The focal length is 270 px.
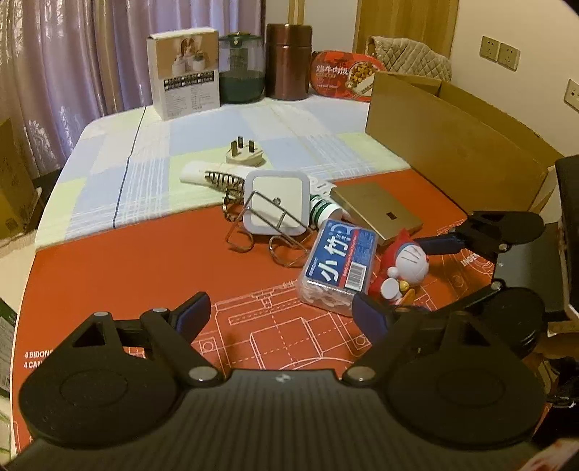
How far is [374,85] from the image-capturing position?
0.423 metres

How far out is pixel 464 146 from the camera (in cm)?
29.8

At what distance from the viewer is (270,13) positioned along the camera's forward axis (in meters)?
1.051

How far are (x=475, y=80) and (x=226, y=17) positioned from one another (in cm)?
122.3

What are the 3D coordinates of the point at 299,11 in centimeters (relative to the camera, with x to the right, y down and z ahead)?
(6.6, -87.9, 82.3)

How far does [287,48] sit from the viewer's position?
521 millimetres

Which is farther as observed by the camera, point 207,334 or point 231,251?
point 231,251

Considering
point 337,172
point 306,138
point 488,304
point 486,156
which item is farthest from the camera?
point 306,138

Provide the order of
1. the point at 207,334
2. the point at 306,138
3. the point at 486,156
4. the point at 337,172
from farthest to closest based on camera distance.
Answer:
1. the point at 306,138
2. the point at 337,172
3. the point at 486,156
4. the point at 207,334

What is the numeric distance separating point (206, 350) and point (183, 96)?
50.3 centimetres

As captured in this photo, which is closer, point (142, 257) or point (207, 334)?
point (207, 334)

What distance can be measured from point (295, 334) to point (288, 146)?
12.48 inches

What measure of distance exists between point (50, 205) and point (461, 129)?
0.610m

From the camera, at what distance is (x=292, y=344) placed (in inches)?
7.90

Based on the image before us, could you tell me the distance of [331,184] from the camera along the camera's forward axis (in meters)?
0.334

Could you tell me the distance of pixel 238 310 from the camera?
8.70 inches

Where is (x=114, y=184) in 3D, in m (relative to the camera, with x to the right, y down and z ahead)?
(-0.249, -0.067, 0.341)

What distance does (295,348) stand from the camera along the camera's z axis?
0.198m

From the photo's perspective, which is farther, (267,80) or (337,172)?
(267,80)

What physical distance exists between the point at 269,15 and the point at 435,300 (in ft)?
4.788

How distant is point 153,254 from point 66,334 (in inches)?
5.05

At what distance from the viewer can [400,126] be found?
1.328ft

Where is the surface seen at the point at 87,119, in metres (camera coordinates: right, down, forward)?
(-1.085, -0.619, 1.122)
